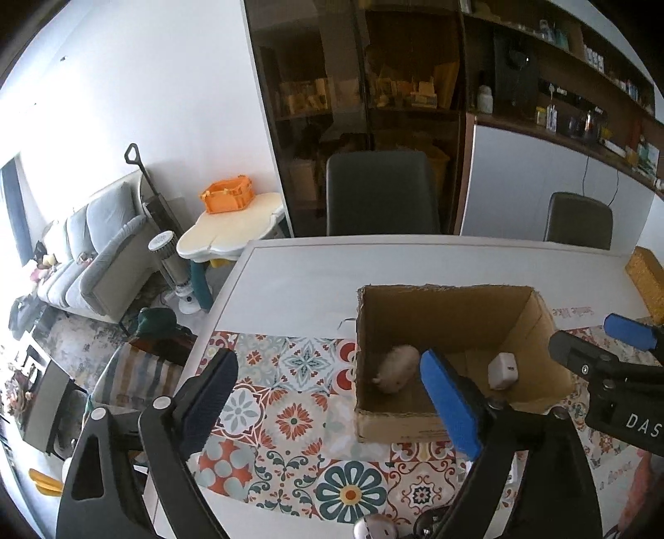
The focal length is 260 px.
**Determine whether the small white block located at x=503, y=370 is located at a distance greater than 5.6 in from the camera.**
Yes.

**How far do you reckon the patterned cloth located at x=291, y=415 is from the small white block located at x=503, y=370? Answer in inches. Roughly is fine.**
Looks like 12 in.

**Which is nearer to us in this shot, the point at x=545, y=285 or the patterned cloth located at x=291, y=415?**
Closer: the patterned cloth located at x=291, y=415

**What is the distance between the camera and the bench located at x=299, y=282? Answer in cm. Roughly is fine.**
Somewhere near 53 cm.

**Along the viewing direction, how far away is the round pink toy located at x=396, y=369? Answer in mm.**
About 301 mm.

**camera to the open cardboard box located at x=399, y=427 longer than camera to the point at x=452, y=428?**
Yes.

